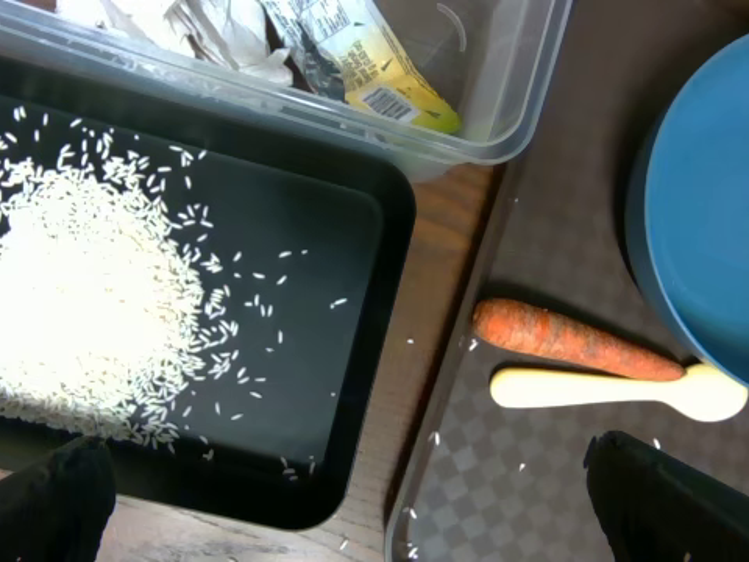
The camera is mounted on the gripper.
- The carrot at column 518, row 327 — how far ahead of the fingertips along the approach axis? Use mm. Format: JSON
- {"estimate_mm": 161}
- sideways move needed to align with the carrot? Use mm. Format: JSON Use signs: + is left.
- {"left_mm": -91}
